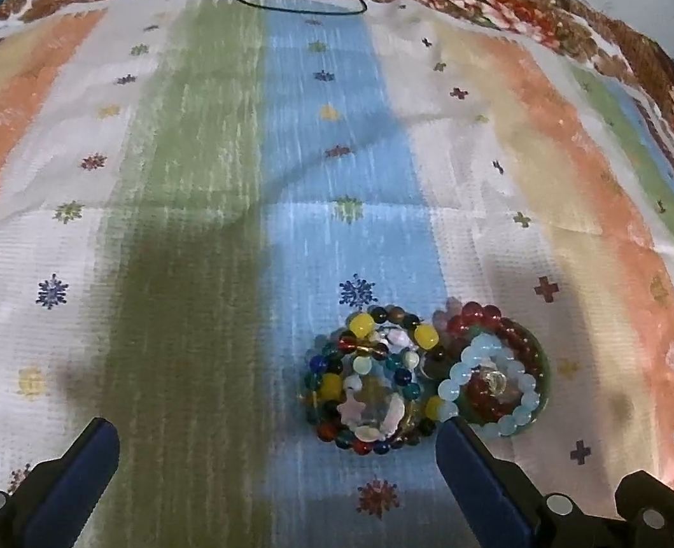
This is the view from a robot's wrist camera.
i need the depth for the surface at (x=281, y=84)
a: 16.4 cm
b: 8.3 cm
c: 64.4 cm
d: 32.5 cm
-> d: 32.5 cm
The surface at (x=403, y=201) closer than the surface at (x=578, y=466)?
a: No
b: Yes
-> a: No
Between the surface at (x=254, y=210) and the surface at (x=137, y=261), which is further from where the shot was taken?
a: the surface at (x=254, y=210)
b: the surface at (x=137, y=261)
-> a: the surface at (x=254, y=210)
